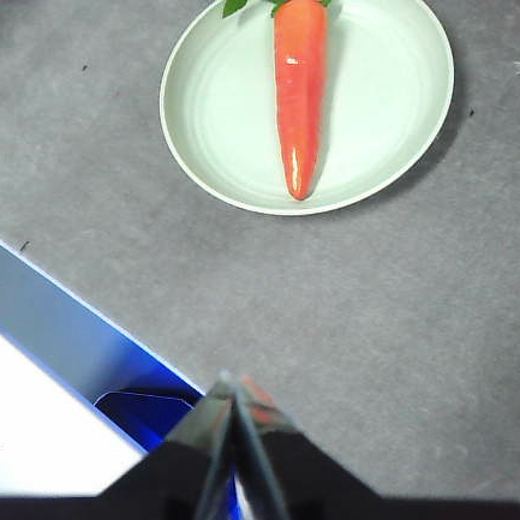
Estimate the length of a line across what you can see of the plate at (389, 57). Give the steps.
Real size ≈ 19.3 cm
Edges: (160, 107), (448, 107)
Size in the image = 448 - 160 = 288 px
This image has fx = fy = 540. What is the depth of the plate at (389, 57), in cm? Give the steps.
Distance from the camera = focal length * real size / size in the image = 540 * 19.3 / 288 = 36.2 cm
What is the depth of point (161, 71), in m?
0.426
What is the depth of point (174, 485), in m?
0.081
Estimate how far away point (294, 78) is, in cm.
35.9
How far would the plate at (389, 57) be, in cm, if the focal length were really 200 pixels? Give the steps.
Distance from the camera = focal length * real size / size in the image = 200 * 19.3 / 288 = 13.4 cm
